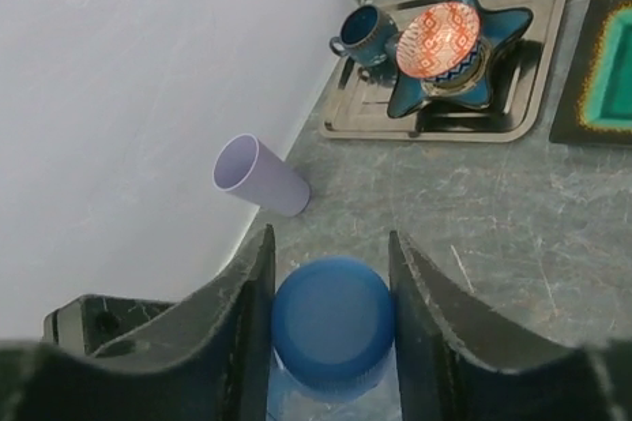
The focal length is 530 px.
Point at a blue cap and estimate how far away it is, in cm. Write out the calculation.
Pixel: (334, 304)
Edges: (330, 258), (336, 390)
Size in pixels = √((336 - 330)² + (390 - 258)²) = 132 px
Physical size ≈ 3.2 cm
Distance from the camera = focal length × physical size / size in pixels = 530 × 3.2 / 132 = 12.8 cm
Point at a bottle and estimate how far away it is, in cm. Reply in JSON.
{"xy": [334, 384], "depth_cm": 13.0}
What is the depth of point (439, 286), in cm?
10.2
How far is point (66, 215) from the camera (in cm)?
72.3
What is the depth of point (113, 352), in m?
0.07
